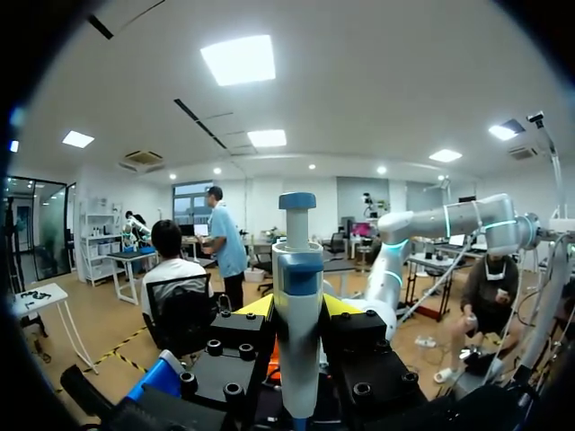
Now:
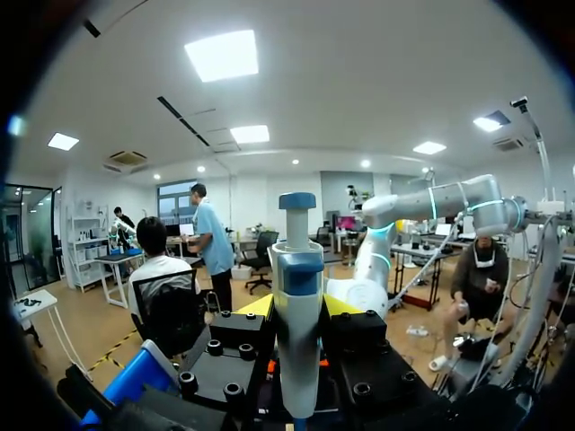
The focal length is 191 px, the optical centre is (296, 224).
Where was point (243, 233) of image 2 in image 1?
[258, 235]
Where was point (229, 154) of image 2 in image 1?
[246, 157]
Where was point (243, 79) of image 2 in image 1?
[260, 84]
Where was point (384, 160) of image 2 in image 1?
[399, 167]
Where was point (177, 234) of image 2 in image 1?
[191, 234]
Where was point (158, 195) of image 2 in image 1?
[174, 194]
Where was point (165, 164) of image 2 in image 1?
[181, 165]
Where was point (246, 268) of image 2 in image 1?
[259, 271]
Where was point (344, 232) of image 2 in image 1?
[358, 238]
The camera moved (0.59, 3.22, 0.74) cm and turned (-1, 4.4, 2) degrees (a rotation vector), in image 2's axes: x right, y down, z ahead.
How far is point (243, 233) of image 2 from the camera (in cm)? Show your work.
Match in image 1: (258, 235)
Lens distortion: small
Corrected for the turn = (258, 235) rotated by (1, -4.4, -2) degrees = (243, 233)
Shift in x = 243 - 243 = 0 px, too small to triangulate
Depth ~ 485.5 cm
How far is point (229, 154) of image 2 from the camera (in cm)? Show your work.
Match in image 1: (246, 157)
Lens distortion: too large to triangulate
Depth ~ 357.7 cm
